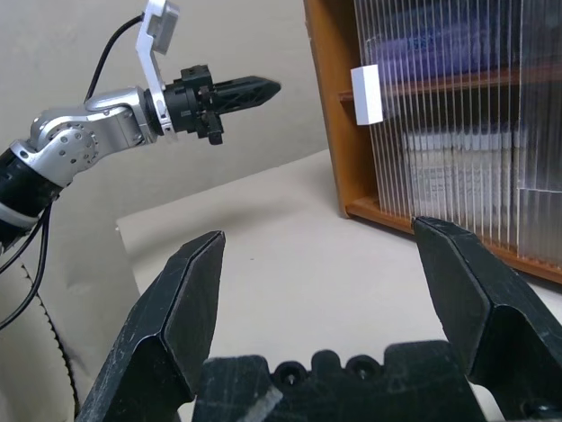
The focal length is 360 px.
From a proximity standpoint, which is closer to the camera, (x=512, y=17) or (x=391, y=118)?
(x=512, y=17)

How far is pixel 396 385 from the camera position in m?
0.057

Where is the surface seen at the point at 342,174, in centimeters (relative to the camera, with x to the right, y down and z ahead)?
(7.8, -4.7, 45.5)

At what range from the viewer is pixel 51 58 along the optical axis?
2.601 ft

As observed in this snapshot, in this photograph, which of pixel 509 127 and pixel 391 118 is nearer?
pixel 509 127

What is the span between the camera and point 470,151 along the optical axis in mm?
304

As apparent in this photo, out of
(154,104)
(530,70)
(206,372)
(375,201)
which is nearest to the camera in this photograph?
(206,372)

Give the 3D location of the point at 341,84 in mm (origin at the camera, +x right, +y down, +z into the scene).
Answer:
(73, -154, 429)

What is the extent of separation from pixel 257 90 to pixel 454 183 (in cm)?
21.5

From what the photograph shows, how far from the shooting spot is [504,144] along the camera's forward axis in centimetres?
27.7

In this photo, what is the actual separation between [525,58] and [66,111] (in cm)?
37.8

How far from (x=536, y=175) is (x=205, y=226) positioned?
42.5 cm

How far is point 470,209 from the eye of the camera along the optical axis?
32.0cm

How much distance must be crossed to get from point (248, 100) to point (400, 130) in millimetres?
160

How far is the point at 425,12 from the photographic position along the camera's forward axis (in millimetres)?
300

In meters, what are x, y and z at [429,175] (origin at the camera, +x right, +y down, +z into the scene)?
(0.146, -0.035, 0.350)

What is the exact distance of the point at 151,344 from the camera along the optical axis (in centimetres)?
6.5

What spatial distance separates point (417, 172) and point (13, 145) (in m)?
0.385

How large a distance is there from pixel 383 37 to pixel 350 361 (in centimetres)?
35.3

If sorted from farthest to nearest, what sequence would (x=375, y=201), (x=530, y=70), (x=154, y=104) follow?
(x=375, y=201) → (x=154, y=104) → (x=530, y=70)

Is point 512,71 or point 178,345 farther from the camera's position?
point 512,71

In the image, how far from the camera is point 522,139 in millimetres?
264

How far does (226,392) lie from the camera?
0.190ft
